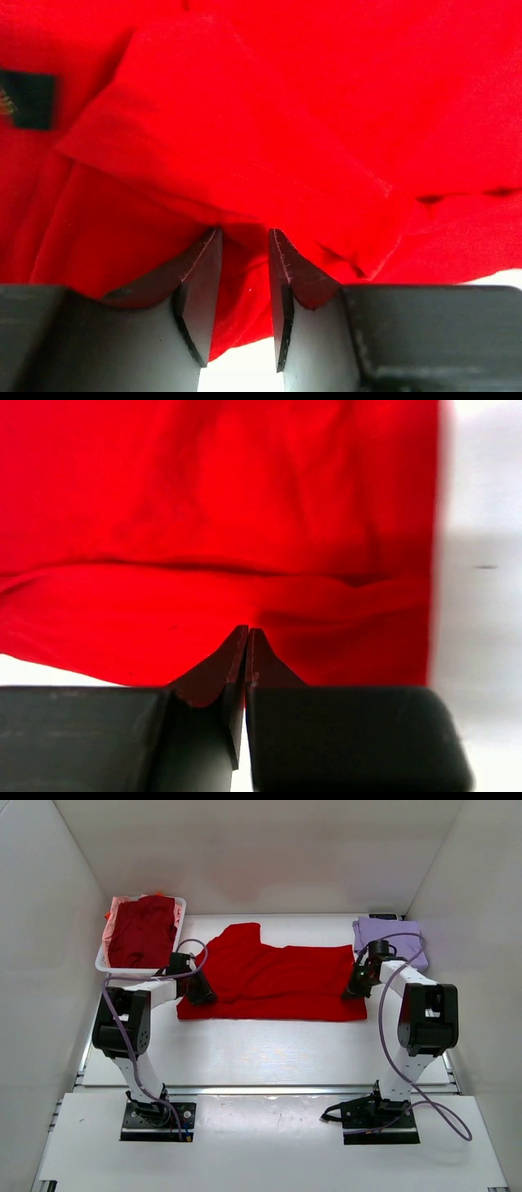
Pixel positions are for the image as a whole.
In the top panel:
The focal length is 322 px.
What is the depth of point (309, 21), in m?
0.128
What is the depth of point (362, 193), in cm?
17.6
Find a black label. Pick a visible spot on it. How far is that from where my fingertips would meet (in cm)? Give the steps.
Where the fingertips would meet: at (243, 235), depth ≈ 14.9 cm
Black label: at (28, 100), depth ≈ 9.1 cm
Ahead = object depth - fingertip depth = 9.1 - 14.9 = -5.8 cm
Right of the fingertips ≈ -6.0 cm
Down from the fingertips ≈ -4.5 cm
Straight-line distance = √(ahead² + right² + down²) = √((-5.8)² + (-6.0)² + (-4.5)²) = 9.5 cm
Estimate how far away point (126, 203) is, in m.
0.122
